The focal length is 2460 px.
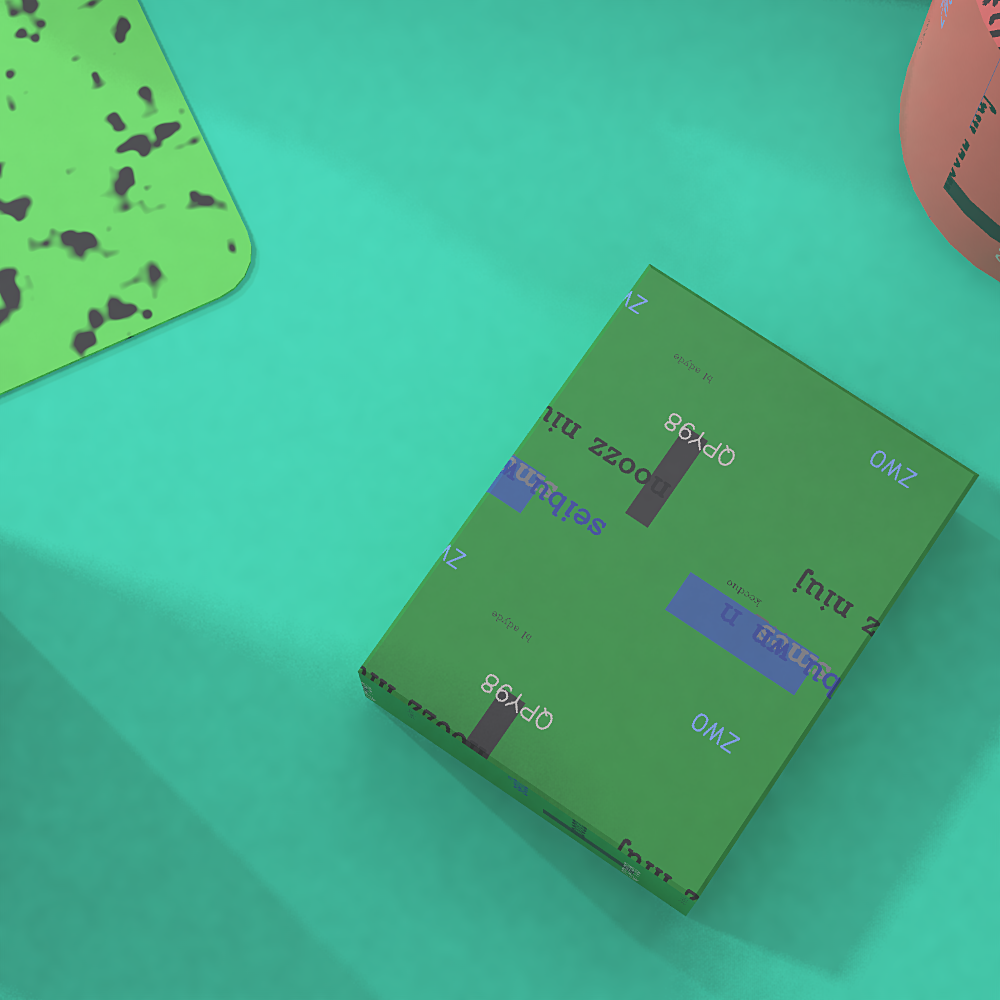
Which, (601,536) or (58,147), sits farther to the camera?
(58,147)

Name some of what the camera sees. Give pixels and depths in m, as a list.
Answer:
- box (665,587): 0.436 m

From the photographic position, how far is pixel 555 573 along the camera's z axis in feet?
1.432

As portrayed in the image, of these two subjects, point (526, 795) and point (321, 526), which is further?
point (321, 526)

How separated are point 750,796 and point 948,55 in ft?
0.439

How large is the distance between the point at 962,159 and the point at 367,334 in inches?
4.61

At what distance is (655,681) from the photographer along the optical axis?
43.1cm

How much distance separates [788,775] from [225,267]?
0.145 m

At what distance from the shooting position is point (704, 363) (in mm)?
447

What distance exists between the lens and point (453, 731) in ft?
1.409

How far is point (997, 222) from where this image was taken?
45.1 cm

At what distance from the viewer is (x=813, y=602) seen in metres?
0.435

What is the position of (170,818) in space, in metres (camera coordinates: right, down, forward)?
(-0.060, 0.058, 0.451)

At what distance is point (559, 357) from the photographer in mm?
474

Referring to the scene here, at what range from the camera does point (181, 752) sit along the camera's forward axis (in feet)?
1.491

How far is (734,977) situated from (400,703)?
0.257 ft

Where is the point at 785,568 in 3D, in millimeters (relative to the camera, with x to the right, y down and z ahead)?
(51, 12, 437)
